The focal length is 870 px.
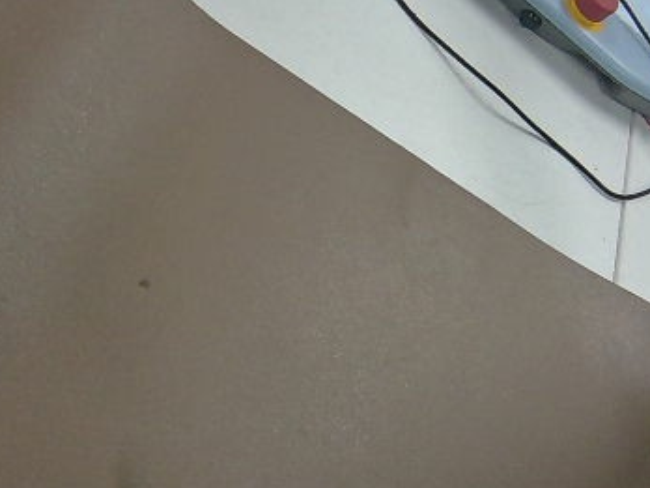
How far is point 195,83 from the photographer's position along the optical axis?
323 millimetres

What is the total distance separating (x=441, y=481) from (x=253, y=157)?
0.439ft

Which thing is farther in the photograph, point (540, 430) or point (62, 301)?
point (540, 430)

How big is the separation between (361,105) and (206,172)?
0.222m

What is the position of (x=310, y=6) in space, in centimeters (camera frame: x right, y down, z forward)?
(-0.9, -14.5, 52.8)

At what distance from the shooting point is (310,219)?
1.066 feet

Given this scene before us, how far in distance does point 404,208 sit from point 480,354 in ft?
0.211

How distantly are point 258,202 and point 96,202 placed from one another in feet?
0.200

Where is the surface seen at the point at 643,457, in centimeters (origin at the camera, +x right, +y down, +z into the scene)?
(13.0, 8.7, 36.4)

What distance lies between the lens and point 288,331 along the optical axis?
0.300m

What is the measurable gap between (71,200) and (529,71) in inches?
16.58

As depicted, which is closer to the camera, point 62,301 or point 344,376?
point 62,301

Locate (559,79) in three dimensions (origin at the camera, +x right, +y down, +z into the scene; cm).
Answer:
(16.9, -11.9, 63.2)

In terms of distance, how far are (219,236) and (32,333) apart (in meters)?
0.074

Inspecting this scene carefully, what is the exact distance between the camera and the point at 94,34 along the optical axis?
307 mm

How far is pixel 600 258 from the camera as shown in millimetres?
572

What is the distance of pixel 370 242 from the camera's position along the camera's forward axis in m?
0.336

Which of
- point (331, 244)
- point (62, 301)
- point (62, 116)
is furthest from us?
point (331, 244)

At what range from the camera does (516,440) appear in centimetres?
33.4

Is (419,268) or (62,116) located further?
(419,268)

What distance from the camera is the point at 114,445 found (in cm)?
25.4

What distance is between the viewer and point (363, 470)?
29.4cm

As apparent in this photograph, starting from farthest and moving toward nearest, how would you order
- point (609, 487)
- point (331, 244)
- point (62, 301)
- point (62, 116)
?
1. point (609, 487)
2. point (331, 244)
3. point (62, 116)
4. point (62, 301)
